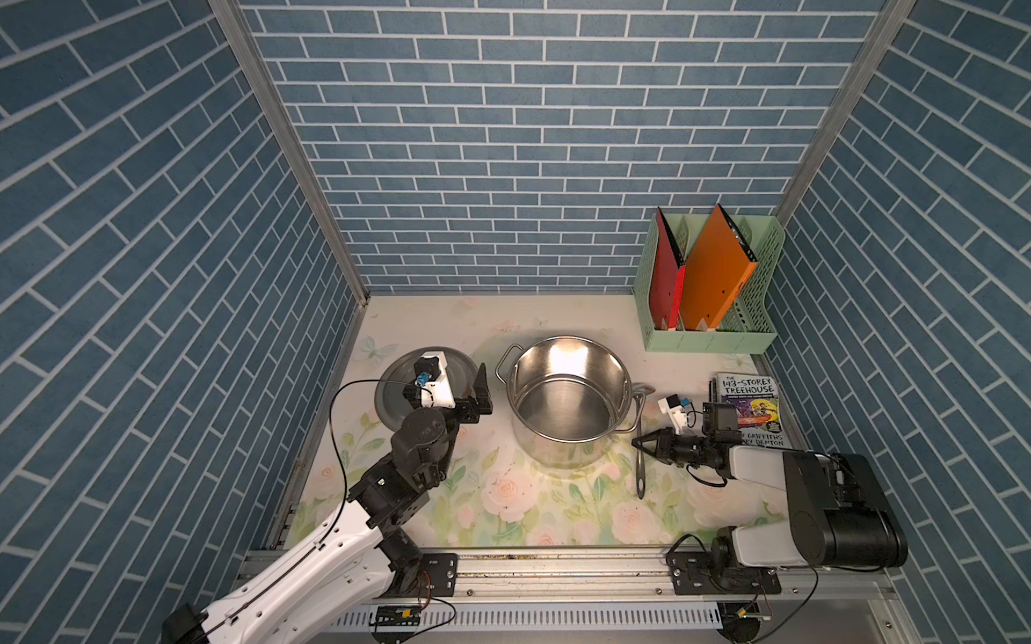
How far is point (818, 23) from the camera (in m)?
0.74
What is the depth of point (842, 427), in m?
0.86
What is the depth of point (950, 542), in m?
0.64
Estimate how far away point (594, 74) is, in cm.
79.8
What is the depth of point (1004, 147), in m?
0.56
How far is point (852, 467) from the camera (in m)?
0.48
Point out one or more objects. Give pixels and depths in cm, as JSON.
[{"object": "green plastic file rack", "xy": [747, 325], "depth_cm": 115.2}, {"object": "red folder", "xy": [669, 260], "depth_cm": 88.8}, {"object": "small black circuit board", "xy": [407, 616], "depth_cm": 72.4}, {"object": "orange folder", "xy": [711, 269], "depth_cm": 103.9}]
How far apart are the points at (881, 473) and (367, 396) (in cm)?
111.8
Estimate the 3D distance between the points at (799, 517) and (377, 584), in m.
0.60
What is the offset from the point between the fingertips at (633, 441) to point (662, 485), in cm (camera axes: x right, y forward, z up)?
5.6, -3.0, -8.8
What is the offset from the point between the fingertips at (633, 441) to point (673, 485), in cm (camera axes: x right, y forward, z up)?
8.1, -2.8, -8.7
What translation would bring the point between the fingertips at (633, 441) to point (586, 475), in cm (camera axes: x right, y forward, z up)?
-10.9, -1.9, -6.8
